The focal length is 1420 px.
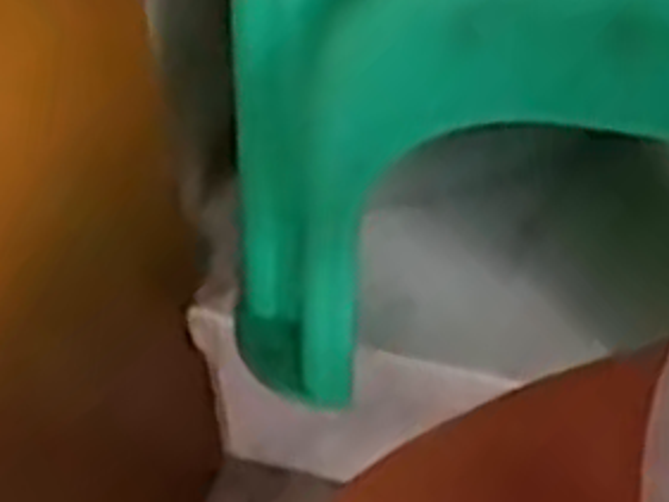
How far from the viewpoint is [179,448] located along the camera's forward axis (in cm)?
67.1

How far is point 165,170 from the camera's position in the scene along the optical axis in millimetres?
576

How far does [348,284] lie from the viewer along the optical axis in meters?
0.515

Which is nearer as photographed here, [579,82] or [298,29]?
[579,82]

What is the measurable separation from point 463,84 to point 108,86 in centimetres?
13.7

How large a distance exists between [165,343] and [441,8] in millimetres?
268

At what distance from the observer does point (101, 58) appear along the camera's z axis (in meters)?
0.489

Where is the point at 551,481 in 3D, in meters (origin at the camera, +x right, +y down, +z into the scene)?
(0.031, 0.033, 0.207)

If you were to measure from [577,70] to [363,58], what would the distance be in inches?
2.67

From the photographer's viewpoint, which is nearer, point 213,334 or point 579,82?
point 579,82

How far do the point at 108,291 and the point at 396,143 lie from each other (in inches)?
6.70

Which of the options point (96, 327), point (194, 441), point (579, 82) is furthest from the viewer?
point (194, 441)

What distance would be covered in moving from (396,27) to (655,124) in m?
0.084

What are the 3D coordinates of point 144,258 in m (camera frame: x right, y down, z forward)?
(-0.078, 0.003, 0.591)

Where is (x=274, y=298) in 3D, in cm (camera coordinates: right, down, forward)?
(-2.4, 1.9, 57.5)

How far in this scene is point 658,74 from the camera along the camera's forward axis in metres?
0.409

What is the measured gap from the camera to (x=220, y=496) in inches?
26.92

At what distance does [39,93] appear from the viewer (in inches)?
17.88

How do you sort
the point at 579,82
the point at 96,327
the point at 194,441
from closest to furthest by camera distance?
the point at 579,82 < the point at 96,327 < the point at 194,441

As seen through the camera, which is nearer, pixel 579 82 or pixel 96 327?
pixel 579 82

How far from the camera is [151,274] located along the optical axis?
0.605 m

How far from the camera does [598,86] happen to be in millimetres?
421
